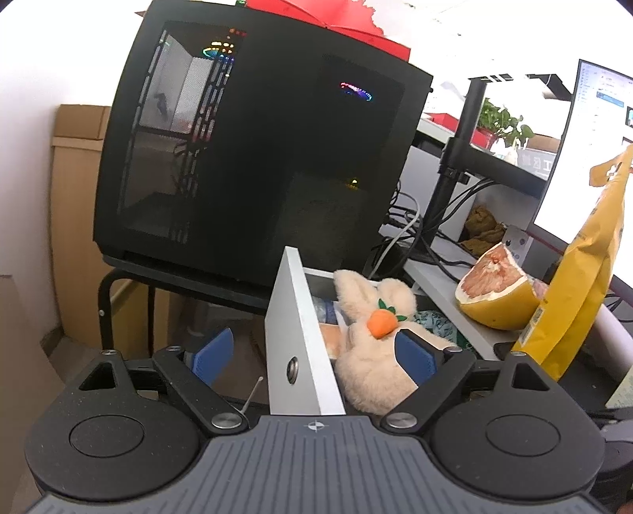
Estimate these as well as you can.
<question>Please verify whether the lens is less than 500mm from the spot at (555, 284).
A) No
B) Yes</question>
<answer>B) Yes</answer>
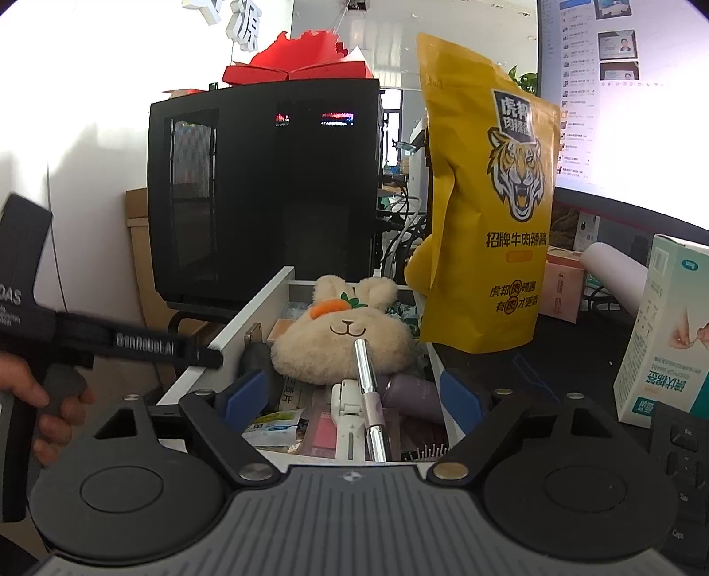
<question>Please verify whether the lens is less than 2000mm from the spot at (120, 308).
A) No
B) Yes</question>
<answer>B) Yes</answer>
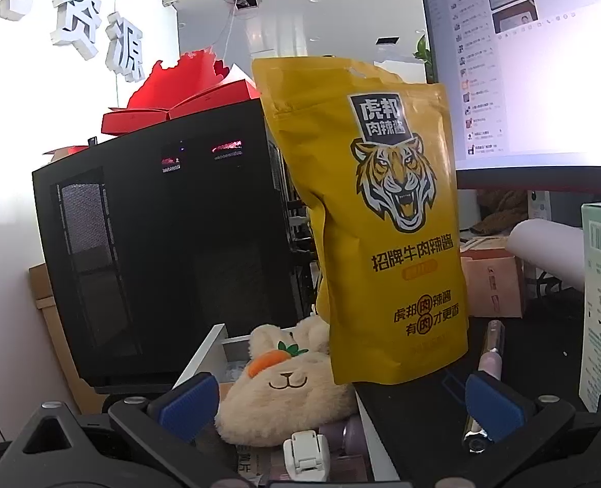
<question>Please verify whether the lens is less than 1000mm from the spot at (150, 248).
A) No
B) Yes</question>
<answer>B) Yes</answer>
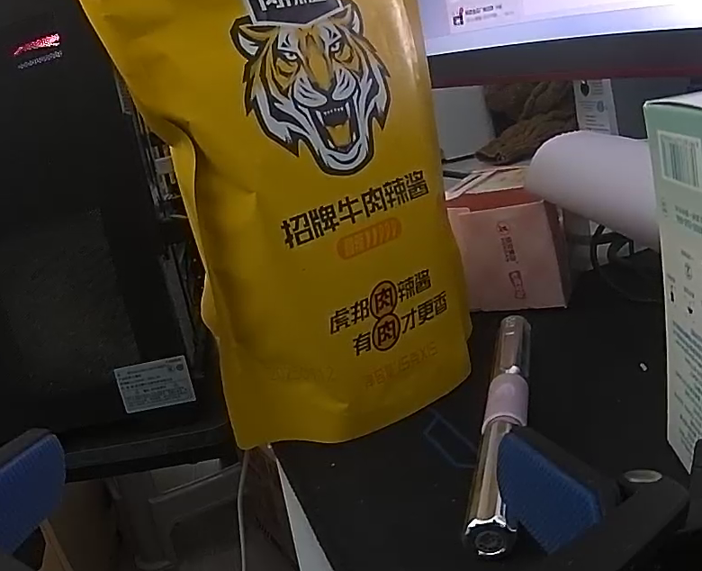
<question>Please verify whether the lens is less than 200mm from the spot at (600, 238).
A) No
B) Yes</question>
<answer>A) No</answer>
